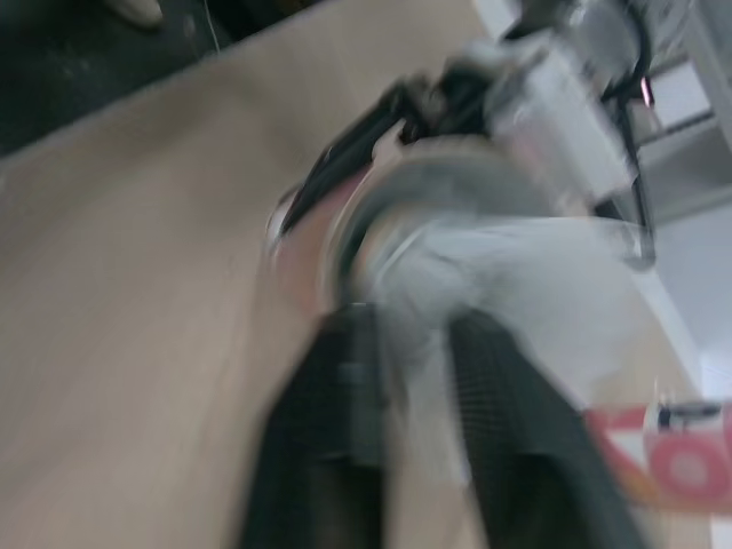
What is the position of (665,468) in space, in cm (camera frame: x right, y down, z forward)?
(17.6, 11.5, 26.0)

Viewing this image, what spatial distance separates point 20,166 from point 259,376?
0.122 m

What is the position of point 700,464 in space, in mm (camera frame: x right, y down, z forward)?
(189, 108, 250)

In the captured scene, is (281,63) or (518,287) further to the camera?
(281,63)

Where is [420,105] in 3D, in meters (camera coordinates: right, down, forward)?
(0.021, -0.065, 0.172)

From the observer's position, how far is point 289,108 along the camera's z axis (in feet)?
0.847

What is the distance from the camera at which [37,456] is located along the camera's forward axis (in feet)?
0.465

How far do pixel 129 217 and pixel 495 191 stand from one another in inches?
5.67

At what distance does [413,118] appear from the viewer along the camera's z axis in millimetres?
175

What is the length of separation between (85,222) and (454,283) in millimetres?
146

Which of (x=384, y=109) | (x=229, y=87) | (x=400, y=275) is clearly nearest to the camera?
(x=400, y=275)

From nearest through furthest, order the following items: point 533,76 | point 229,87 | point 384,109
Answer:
point 533,76, point 384,109, point 229,87

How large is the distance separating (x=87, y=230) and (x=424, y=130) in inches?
5.32

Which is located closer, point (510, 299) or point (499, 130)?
point (510, 299)

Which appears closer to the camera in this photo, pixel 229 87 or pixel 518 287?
pixel 518 287

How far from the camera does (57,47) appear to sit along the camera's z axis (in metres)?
0.858

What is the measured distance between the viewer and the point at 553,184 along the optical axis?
0.460 ft

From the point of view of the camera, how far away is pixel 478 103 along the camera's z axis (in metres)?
0.158

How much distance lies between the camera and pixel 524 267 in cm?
10.7

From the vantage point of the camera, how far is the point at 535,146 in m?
0.139

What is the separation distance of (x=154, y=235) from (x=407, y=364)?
13.8 cm

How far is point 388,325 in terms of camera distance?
96 millimetres

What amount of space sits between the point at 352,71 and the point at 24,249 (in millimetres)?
229
